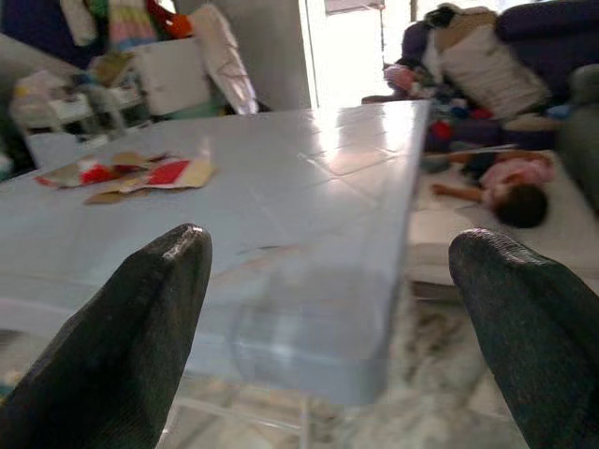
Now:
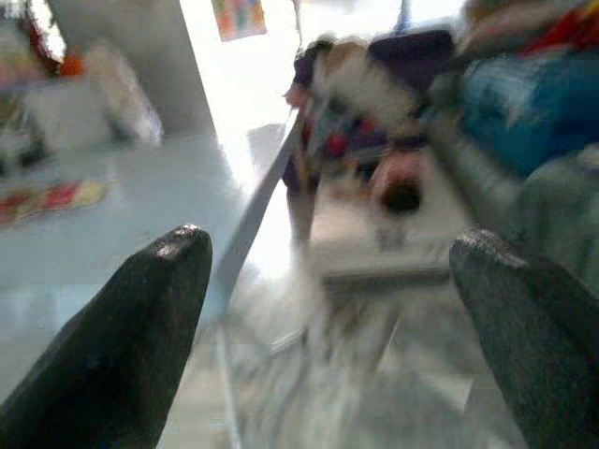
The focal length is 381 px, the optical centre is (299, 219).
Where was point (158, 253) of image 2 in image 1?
on the gripper
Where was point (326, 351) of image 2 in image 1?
[408, 368]
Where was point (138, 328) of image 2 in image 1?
on the gripper
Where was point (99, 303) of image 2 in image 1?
on the gripper
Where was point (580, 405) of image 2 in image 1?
on the gripper
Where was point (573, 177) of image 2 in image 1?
out of view
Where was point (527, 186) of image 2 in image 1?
out of view
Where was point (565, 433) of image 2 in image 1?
on the gripper
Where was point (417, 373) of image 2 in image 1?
hidden
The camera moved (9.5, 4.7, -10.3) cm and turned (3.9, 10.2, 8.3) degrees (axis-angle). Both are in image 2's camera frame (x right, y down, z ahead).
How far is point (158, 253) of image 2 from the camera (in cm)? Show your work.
Match in image 1: it moves with the camera, so can't triangulate
Depth ≈ 7.9 cm
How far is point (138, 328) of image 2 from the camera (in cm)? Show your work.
Match in image 1: it moves with the camera, so can't triangulate
Depth ≈ 6.1 cm
